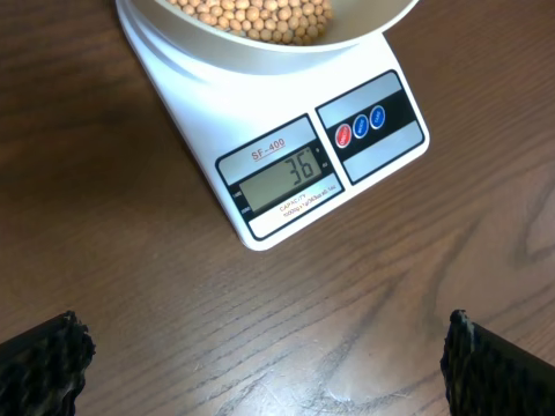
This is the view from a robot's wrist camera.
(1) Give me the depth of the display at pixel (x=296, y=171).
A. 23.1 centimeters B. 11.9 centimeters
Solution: A
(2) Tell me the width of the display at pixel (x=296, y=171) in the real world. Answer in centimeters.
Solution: 1.8 centimeters
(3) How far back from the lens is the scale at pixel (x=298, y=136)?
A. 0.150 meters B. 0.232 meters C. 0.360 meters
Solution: B
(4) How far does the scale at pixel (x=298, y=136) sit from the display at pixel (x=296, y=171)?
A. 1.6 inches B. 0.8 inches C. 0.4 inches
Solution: B
